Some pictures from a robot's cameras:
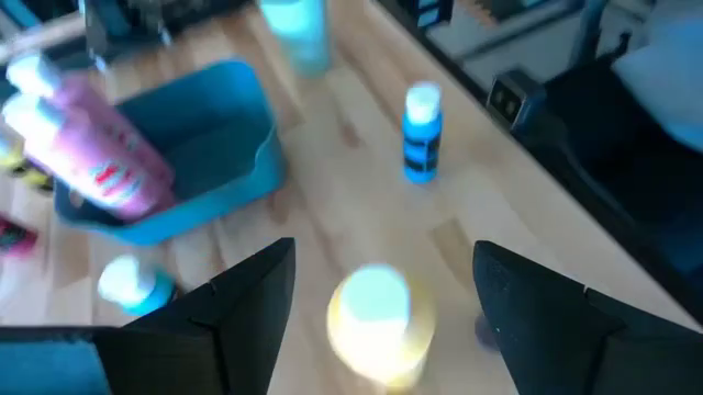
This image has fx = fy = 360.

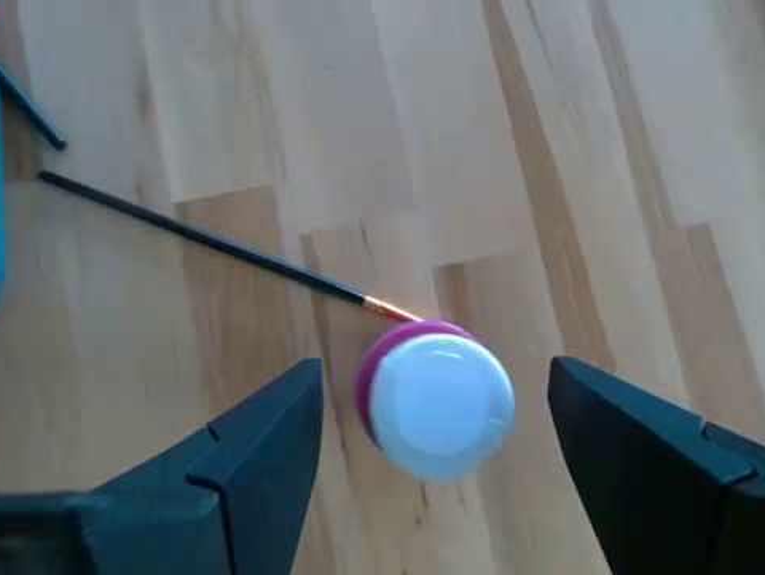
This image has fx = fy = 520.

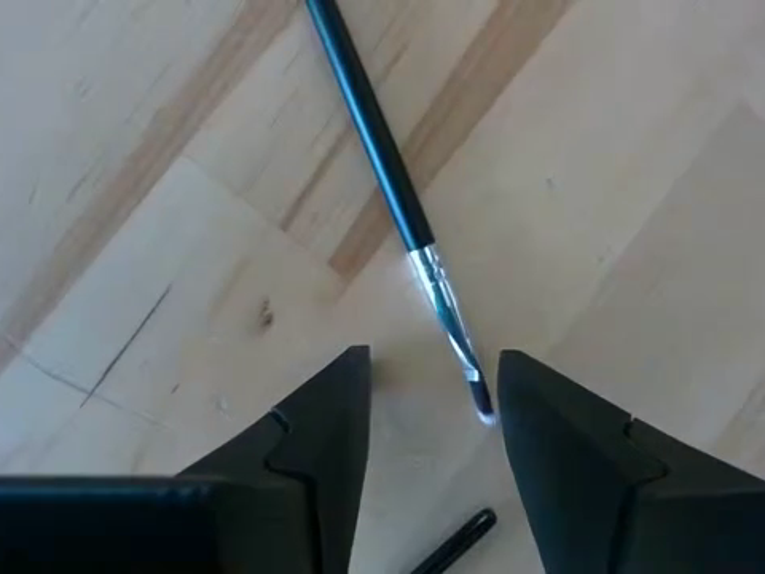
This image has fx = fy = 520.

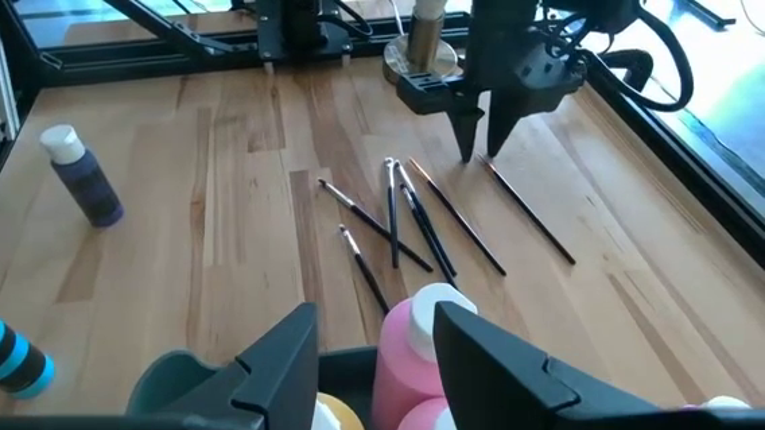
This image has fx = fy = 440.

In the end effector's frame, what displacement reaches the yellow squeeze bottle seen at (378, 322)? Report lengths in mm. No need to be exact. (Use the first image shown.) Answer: left 1, then down 33, then forward 13
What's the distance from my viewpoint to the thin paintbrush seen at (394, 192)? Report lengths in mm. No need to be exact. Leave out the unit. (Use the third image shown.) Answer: 103
